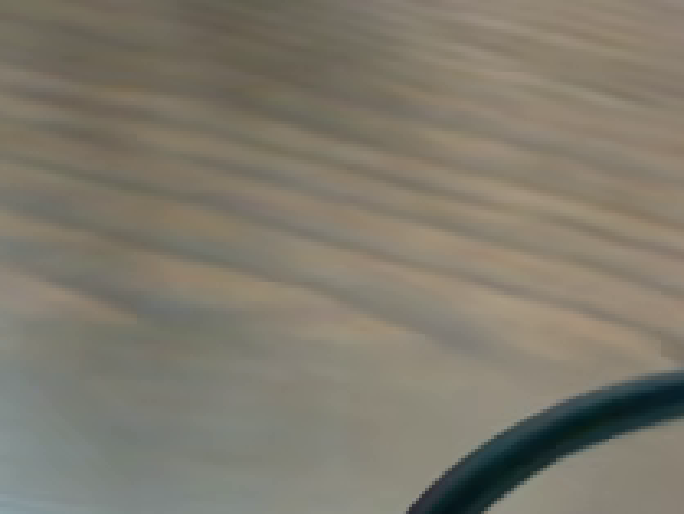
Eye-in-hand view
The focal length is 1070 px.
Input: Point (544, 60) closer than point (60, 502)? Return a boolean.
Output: False
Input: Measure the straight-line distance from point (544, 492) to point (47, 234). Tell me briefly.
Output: The Euclidean distance from point (544, 492) to point (47, 234) measures 0.171 meters.
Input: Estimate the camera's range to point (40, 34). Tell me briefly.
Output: From the lens, point (40, 34) is about 0.318 meters away.
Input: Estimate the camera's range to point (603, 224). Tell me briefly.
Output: The range from the camera to point (603, 224) is 0.353 meters.
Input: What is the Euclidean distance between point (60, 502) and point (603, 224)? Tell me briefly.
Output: As the crow flies, point (60, 502) to point (603, 224) is 0.192 meters.
